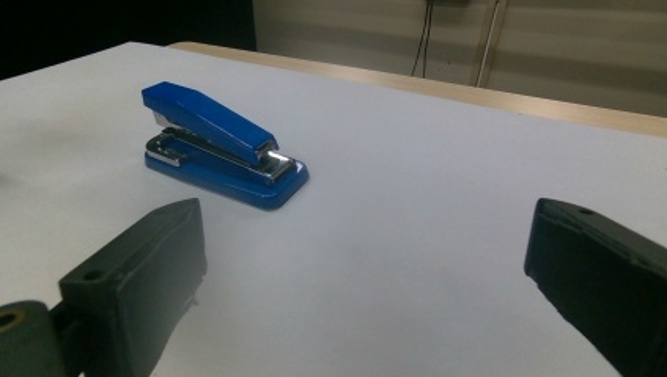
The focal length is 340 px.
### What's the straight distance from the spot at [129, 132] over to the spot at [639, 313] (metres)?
Around 0.365 meters

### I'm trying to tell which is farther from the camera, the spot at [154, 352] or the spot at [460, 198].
The spot at [460, 198]

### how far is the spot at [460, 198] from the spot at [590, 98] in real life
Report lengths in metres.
Around 1.361 meters

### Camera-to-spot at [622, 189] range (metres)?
Around 0.235 meters

